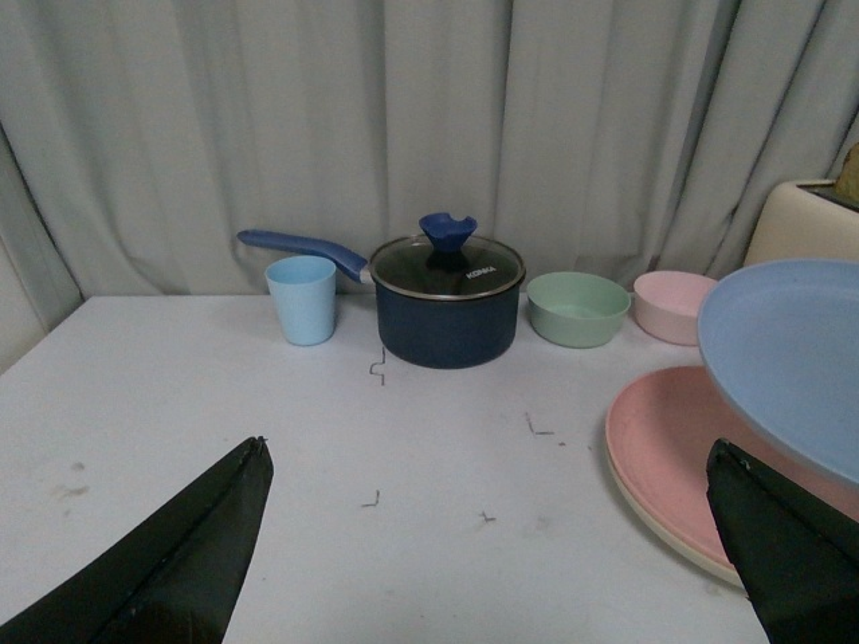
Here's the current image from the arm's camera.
How far is the blue plate at [780, 321] in front of your fingers, counting only the direction they point?
28.0 cm
Straight-line distance, gripper fingertips to the pink plate at [666, 419]?
43.6 cm
I need to center on the blue plate at [780, 321]. Shift left or right?
Right
